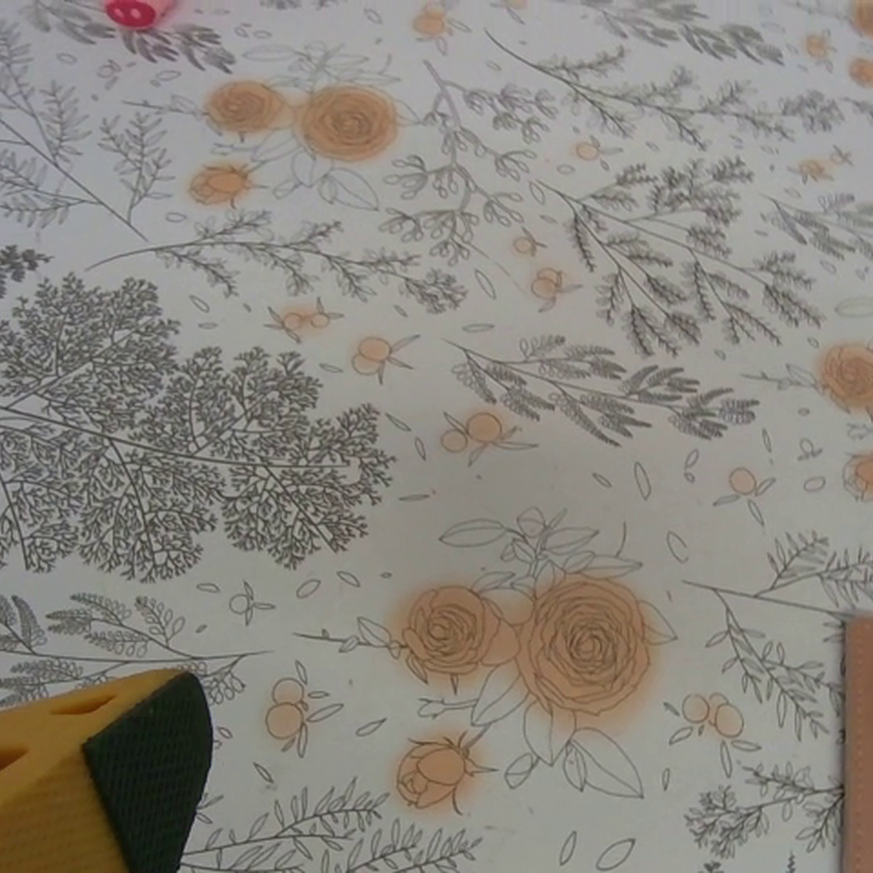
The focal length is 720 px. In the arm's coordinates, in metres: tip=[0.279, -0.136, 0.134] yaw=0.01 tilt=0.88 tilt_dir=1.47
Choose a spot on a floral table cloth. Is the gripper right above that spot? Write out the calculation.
Floral table cloth: pixel (473, 381)
Spot straight below the gripper: (495, 737)
Gap right in the image ≈ -0.010 m
Gap up in the image ≈ 0.115 m
Image right, in the arm's axes = (cos(yaw), sin(yaw)) = (cos(0.01), sin(0.01)) = (1.000, 0.010)
Image up, in the arm's axes = (-sin(yaw), cos(yaw)) = (-0.010, 1.000)
Move = gap right × image right + gap up × image up = -0.010 × (1.000, 0.010) + 0.115 × (-0.010, 1.000) = (-0.011, 0.115) m
Goal = tip + move = (0.279, -0.136) + (-0.011, 0.115) = (0.268, -0.021) m
Length of the move = √((-0.011)² + 0.115²) = 0.116 m
Lined up (within 0.02 m)? 0.116 ≥ 0.02, so no
